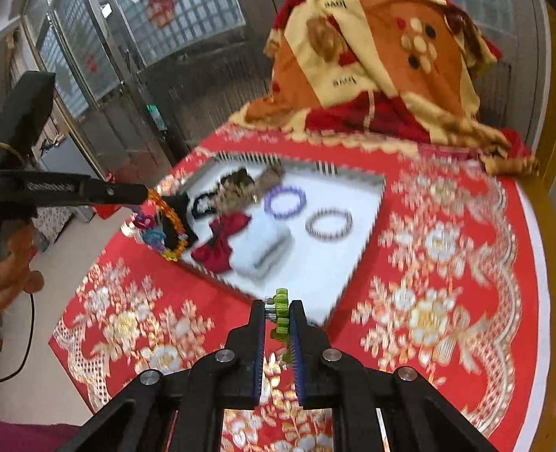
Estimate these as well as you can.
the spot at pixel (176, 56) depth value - 82 cm
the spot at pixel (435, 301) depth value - 22 cm
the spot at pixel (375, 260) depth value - 28 cm
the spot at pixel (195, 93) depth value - 96 cm
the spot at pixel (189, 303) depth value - 30 cm
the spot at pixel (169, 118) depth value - 116 cm
